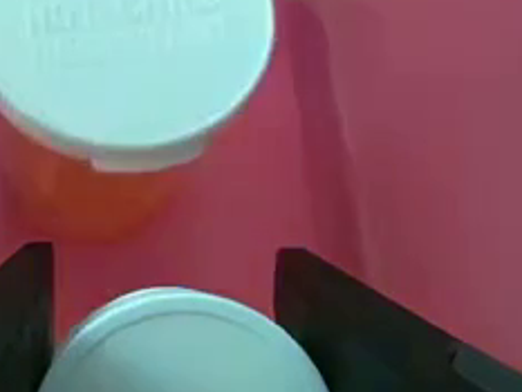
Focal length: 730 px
Give the depth of the white cap at [117, 19] relative to the camera.
A. 0.095 metres
B. 0.048 metres
Answer: A.
Hey, which is nearer the camera, the surface at [70, 314] or the surface at [182, 144]?
A. the surface at [182, 144]
B. the surface at [70, 314]
Answer: A.
Say the depth of the surface at [321, 285].
A. 0.096 metres
B. 0.044 metres
Answer: A.
